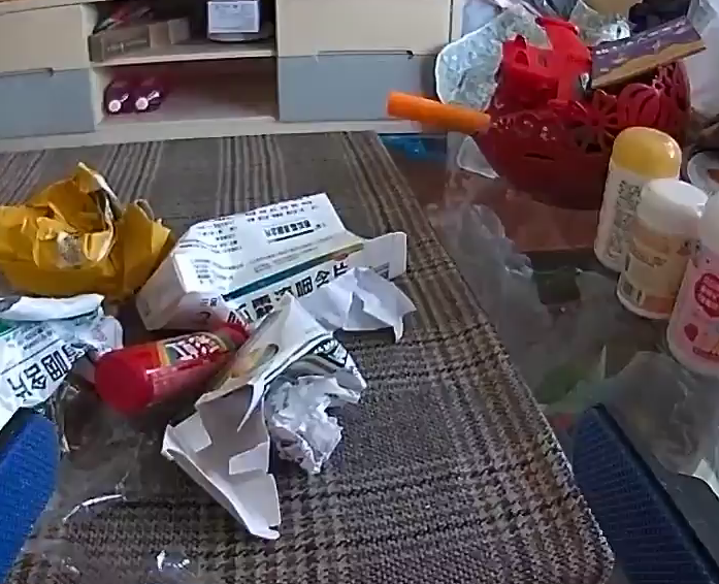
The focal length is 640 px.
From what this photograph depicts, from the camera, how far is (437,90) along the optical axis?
5.296ft

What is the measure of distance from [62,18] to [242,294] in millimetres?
1442

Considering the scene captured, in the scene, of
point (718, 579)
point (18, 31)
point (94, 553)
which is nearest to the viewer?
point (718, 579)

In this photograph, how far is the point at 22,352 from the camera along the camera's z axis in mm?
252

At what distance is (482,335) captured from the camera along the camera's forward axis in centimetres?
37.2

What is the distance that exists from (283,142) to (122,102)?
1221 mm

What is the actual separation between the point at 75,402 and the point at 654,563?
0.274 metres

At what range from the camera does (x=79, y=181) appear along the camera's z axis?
367 millimetres

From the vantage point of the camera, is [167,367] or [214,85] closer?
[167,367]

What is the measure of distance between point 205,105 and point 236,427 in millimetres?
1621

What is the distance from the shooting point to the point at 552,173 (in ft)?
1.601

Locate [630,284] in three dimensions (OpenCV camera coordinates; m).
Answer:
(0.184, -0.003, 0.404)

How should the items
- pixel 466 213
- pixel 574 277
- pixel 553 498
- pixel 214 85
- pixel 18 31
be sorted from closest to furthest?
1. pixel 553 498
2. pixel 574 277
3. pixel 466 213
4. pixel 18 31
5. pixel 214 85

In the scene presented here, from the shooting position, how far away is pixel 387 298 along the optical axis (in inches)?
14.74

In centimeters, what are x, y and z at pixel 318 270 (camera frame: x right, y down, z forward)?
(-2.5, -1.3, 38.1)

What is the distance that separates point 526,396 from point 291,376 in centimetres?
13.4

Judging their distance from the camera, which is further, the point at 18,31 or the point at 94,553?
the point at 18,31

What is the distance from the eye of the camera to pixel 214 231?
371 mm

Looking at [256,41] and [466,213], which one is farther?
[256,41]

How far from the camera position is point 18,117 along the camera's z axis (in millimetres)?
1526

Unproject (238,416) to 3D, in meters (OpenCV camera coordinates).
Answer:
(-0.047, 0.050, 0.247)

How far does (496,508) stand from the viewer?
27.3 centimetres

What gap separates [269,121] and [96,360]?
145.3 cm
